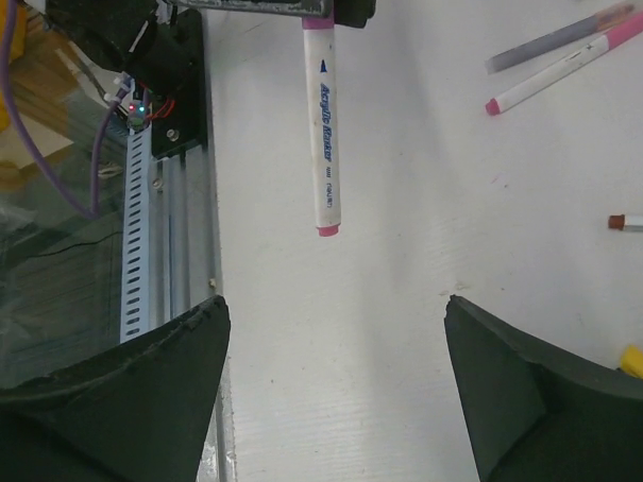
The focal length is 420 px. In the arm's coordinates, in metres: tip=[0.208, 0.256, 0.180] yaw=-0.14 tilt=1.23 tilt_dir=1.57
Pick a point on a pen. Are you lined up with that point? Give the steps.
Pen: pixel (320, 30)
Going straight down, the gripper lands at: (424, 348)
Offset right in the picture ≈ 0.004 m
Offset up in the picture ≈ 0.101 m
Picture right, in the arm's axes = (cos(yaw), sin(yaw)) = (cos(-0.14), sin(-0.14)) = (0.990, -0.140)
Picture up, in the arm's axes = (-sin(yaw), cos(yaw)) = (0.140, 0.990)
Move = offset right · picture right + offset up · picture up = 0.004 · (0.990, -0.140) + 0.101 · (0.140, 0.990) = (0.018, 0.099) m
Goal = tip + move = (0.208, 0.256) + (0.018, 0.099) = (0.226, 0.355) m
Length of the move = √(0.018² + 0.099²) = 0.101 m
Lined up (within 0.02 m)? 0.101 ≥ 0.02, so no
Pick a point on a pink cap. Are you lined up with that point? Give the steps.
Pink cap: pixel (631, 28)
Going straight down, the gripper lands at: (424, 348)
Offset right in the picture ≈ 0.165 m
Offset up in the picture ≈ 0.217 m
Picture right, in the arm's axes = (cos(yaw), sin(yaw)) = (cos(-0.14), sin(-0.14)) = (0.990, -0.140)
Picture up, in the arm's axes = (-sin(yaw), cos(yaw)) = (0.140, 0.990)
Move = offset right · picture right + offset up · picture up = 0.165 · (0.990, -0.140) + 0.217 · (0.140, 0.990) = (0.194, 0.192) m
Goal = tip + move = (0.208, 0.256) + (0.194, 0.192) = (0.402, 0.448) m
Length of the move = √(0.194² + 0.192²) = 0.273 m
Lined up (within 0.02 m)? 0.273 ≥ 0.02, so no
